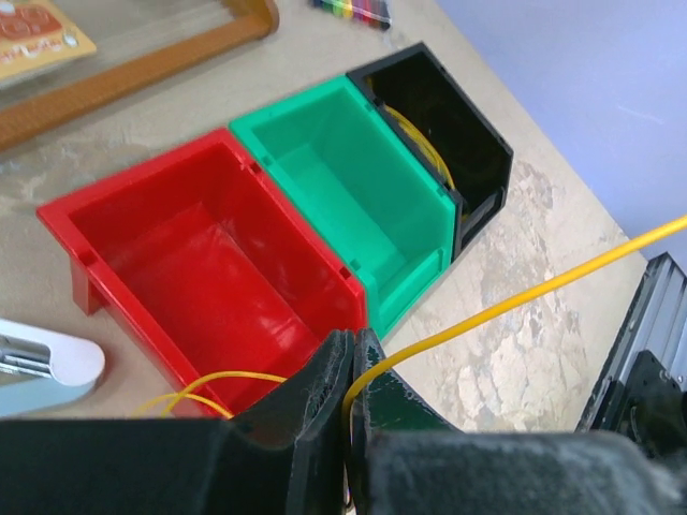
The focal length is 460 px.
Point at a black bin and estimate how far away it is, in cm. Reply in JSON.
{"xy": [407, 85], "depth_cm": 46.0}
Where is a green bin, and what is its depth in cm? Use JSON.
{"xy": [369, 199], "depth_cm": 41.7}
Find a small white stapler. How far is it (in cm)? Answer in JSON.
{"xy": [54, 356], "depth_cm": 24.6}
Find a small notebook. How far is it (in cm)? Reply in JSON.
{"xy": [0, 40], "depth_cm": 29.4}
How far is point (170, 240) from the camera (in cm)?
32.6
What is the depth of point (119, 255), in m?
0.305
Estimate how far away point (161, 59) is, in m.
0.357
